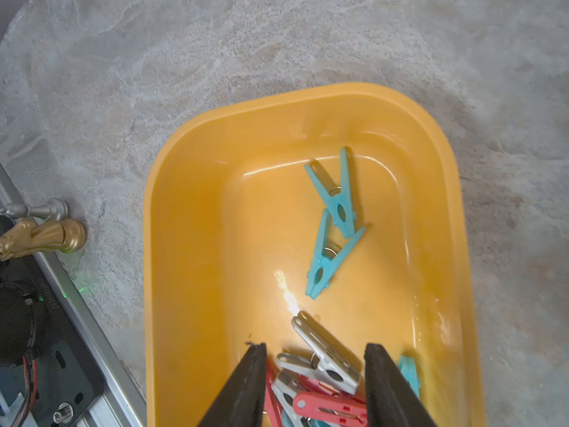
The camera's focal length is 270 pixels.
- am I lined up on the red clothespin at pixel 332,409 to within 4 cm
= no
- left or right of the jaws: the grey peg at pixel 53,210
= left
- Give the end-effector-frame move to the teal clothespin at pixel 338,203, all three parts. Measure in centimeters. Round it. Number only. Use signs: + is right and down and forward.
= 1, -1, 10
- How far does the arm still need to advance before the fingertips are even with the grey peg at pixel 53,210, in centimeters? Round it. Number only.
= 15
- How much reach is still needed along the approach axis to get level with the red clothespin at pixel 332,409, in centimeters? Round it. Number only.
= 3
